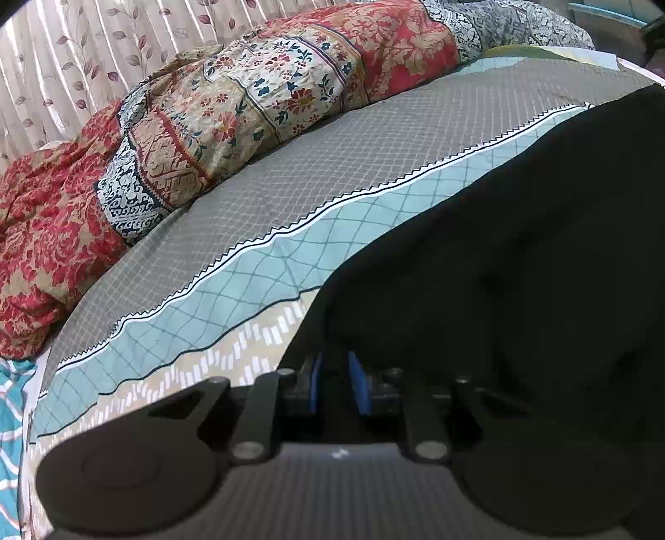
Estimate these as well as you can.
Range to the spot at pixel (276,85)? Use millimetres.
About 377 millimetres.
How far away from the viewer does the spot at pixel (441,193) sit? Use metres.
About 0.257 metres.
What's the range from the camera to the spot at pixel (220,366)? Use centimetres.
About 20.8 centimetres.
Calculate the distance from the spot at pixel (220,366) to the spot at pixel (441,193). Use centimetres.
About 23.0 centimetres.
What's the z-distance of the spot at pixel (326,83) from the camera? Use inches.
About 15.7 inches.
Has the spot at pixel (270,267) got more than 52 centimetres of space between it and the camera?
Nope.
